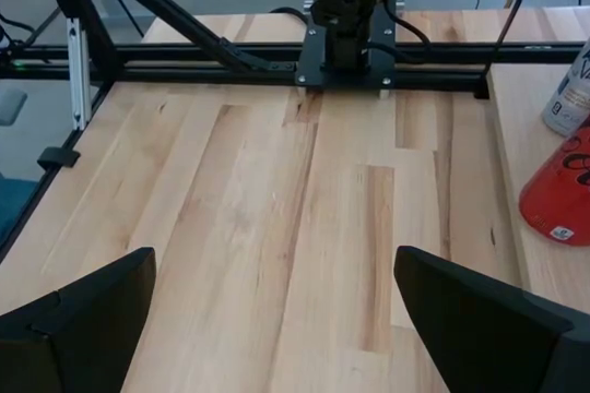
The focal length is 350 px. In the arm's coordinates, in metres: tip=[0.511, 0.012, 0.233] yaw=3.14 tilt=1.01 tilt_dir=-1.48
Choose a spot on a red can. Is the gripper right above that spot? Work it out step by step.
Red can: pixel (558, 203)
Going straight down, the gripper lands at: (300, 386)
Offset right in the image ≈ 0.202 m
Offset up in the image ≈ 0.101 m
Image right, in the arm's axes = (cos(yaw), sin(yaw)) = (cos(3.14), sin(3.14)) = (-1.000, 0.002)
Image up, in the arm's axes = (-sin(yaw), cos(yaw)) = (-0.002, -1.000)
Move = offset right × image right + offset up × image up = 0.202 × (-1.000, 0.002) + 0.101 × (-0.002, -1.000) = (-0.202, -0.101) m
Target = tip + move = (0.511, 0.012) + (-0.202, -0.101) = (0.309, -0.089) m
Length of the move = √((-0.202)² + (-0.101)²) = 0.226 m
Lined up (within 0.02 m)? 0.226 ≥ 0.02, so no
